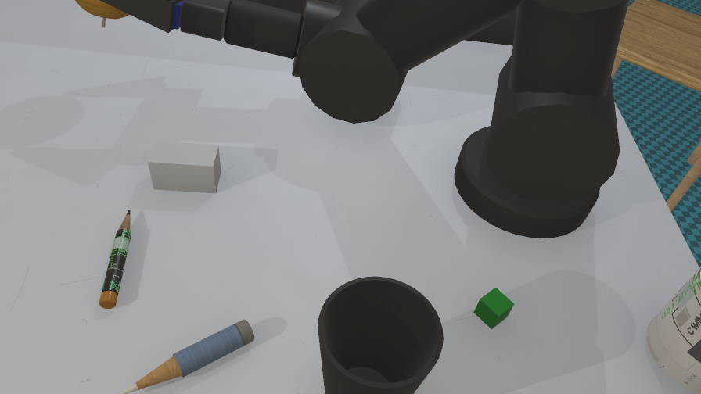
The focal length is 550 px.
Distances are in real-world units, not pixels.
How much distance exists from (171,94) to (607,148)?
18.03 inches

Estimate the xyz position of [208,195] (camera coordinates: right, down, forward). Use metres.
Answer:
(-0.135, -0.002, 0.521)

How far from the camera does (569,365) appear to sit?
1.417 ft

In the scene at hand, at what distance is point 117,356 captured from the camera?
1.313 feet

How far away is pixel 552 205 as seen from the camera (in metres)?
0.508

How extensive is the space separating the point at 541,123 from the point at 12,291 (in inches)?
17.36

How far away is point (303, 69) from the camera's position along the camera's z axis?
1.839 ft

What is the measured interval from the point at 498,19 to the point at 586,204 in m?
0.192

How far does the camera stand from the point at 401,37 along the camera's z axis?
50.1 centimetres

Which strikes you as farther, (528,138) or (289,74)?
(289,74)

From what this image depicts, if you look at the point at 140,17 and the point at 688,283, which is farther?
the point at 140,17

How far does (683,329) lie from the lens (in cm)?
40.5

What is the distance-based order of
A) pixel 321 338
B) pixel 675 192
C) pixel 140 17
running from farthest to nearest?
pixel 675 192, pixel 140 17, pixel 321 338

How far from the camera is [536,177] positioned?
1.589 feet

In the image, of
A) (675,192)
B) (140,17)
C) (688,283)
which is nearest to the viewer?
(688,283)

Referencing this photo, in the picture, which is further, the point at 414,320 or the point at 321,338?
the point at 414,320

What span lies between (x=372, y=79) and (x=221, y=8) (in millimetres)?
160

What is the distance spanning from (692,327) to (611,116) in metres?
0.173

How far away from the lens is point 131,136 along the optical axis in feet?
1.866

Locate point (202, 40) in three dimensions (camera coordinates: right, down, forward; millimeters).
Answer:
(-193, -204, 713)

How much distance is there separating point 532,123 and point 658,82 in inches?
87.53

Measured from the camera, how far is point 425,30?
0.482 m

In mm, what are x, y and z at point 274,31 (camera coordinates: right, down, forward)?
(-77, -168, 554)
